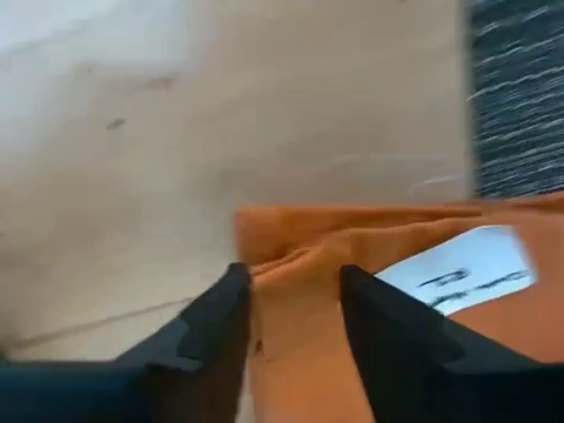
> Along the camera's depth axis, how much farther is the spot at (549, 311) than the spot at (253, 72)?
26 millimetres.
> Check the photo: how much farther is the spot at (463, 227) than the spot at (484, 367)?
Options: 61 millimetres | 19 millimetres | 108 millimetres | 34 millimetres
61 millimetres
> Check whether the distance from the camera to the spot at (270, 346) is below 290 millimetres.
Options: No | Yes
Yes
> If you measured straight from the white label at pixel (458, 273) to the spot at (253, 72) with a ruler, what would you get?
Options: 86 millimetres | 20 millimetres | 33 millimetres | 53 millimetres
86 millimetres
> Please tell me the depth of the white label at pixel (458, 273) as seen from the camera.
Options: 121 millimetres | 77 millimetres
121 millimetres
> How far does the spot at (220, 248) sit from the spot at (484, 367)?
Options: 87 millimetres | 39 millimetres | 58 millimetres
87 millimetres
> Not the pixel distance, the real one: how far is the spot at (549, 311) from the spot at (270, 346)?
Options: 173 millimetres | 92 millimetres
92 millimetres
